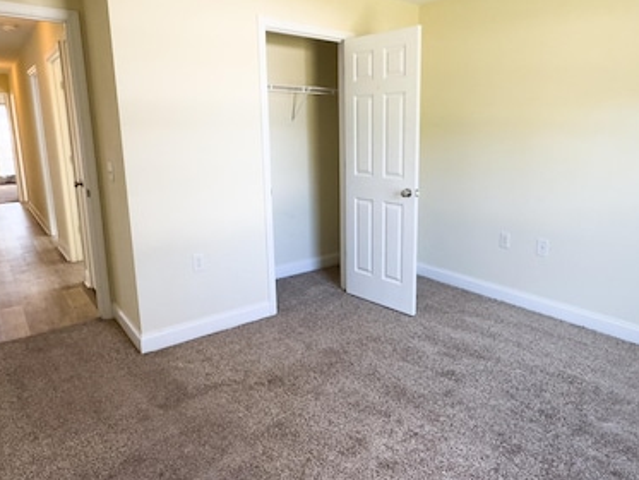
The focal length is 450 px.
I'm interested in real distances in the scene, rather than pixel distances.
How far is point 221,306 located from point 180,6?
6.28ft

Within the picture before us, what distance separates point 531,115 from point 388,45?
1.15 metres

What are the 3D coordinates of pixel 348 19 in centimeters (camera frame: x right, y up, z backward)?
(24, 173, -336)

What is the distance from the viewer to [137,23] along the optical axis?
2529mm

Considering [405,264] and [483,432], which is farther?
[405,264]

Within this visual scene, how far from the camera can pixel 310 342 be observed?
2972mm

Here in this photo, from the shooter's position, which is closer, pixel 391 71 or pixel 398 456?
pixel 398 456

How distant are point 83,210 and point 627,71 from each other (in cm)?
380

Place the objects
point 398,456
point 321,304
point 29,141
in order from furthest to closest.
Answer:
point 29,141
point 321,304
point 398,456

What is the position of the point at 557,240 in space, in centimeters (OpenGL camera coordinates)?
(172, 0, -304)

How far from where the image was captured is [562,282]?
3.06 meters

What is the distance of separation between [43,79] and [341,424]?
4.69 m

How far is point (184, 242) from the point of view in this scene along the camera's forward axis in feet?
9.63

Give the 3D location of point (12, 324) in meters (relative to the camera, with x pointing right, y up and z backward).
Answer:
(-2.16, -0.59, -3.47)

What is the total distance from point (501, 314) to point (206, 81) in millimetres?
2604

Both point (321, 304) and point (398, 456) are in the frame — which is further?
point (321, 304)

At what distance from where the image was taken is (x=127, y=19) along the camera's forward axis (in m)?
2.50

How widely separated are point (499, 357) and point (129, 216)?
2.37 meters

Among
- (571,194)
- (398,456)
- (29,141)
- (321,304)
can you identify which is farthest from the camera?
(29,141)

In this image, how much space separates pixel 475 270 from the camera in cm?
365

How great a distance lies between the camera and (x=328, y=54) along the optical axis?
400 cm

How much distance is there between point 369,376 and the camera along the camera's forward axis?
2.55 metres

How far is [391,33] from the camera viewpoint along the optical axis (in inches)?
117
